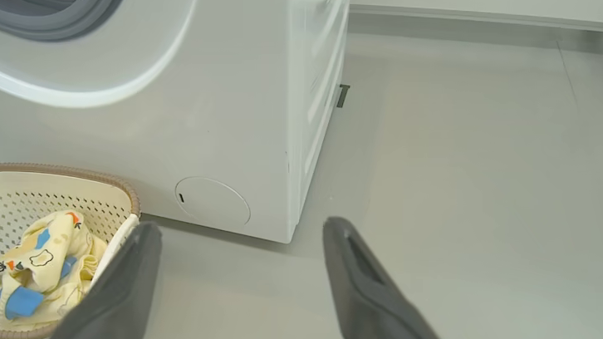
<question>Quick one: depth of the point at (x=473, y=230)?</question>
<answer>61.9cm</answer>
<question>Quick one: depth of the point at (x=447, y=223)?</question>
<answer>62.6cm</answer>
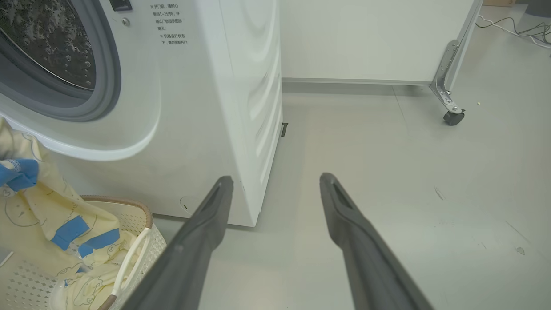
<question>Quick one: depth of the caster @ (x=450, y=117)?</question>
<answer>73.2cm</answer>
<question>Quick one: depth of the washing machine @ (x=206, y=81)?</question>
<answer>24.7cm</answer>
